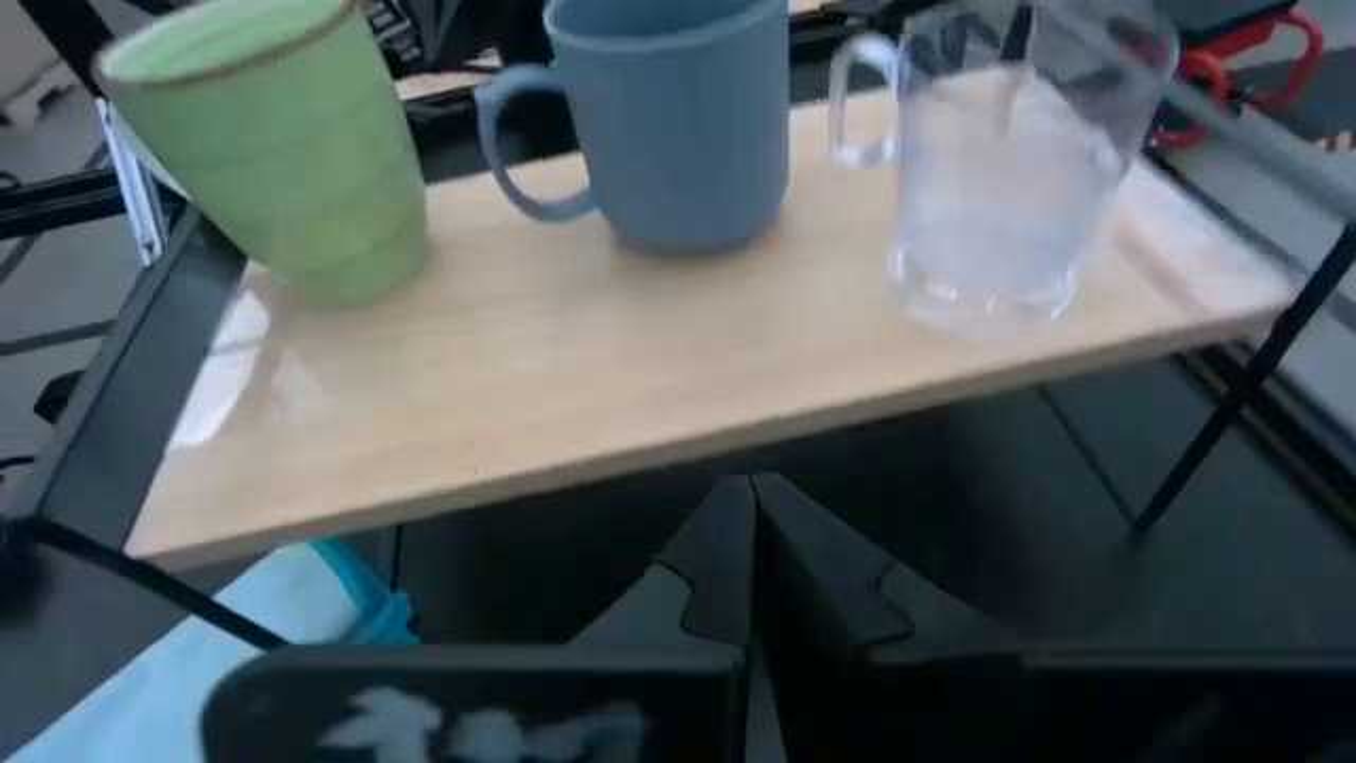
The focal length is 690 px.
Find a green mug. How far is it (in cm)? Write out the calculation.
Position in the image: (274, 136)
Edges: (173, 188), (403, 112)
Size in pixels = √((403 - 173)² + (188 - 112)²) = 242 px
Physical size ≈ 8.6 cm
Depth = focal length · physical size / size in pixels = 690 · 8.6 / 242 = 24.5 cm
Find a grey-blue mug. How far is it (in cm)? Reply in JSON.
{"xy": [668, 115], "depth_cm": 23.1}
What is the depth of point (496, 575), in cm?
38.2
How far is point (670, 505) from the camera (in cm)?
39.8
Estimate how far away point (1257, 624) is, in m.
0.31
